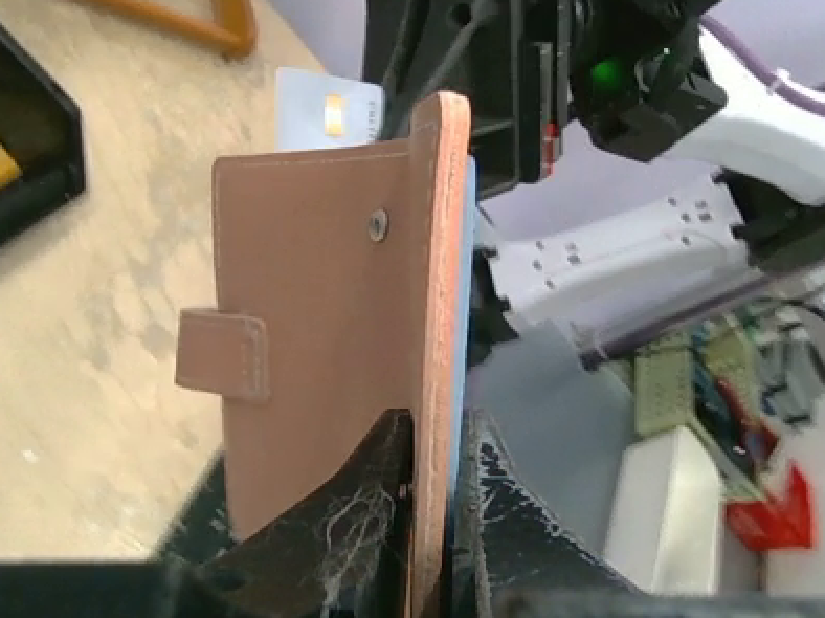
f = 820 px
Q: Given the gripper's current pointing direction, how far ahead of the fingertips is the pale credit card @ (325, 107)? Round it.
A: approx. 12 centimeters
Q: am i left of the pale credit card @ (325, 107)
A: no
